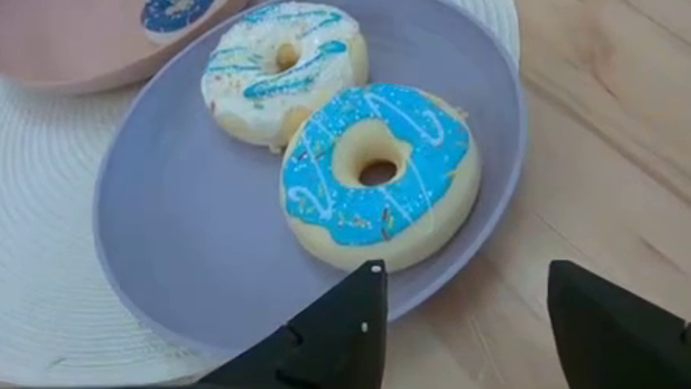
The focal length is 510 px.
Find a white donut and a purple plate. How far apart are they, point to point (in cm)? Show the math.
White donut: at (288, 56), depth ≈ 24.8 cm
Purple plate: at (217, 276), depth ≈ 21.6 cm
Gap in the image plane ≈ 10.5 cm
Depth gap = 24.8 − 21.6 = 3.2 cm
Straight-line distance = √(gap in the image plane² + depth gap²) = √(10.5² + 3.2²) = 11.0 cm
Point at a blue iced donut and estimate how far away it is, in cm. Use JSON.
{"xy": [181, 2], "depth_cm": 30.1}
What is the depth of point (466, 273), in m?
0.204
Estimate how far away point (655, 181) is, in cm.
20.9
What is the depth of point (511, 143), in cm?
20.4
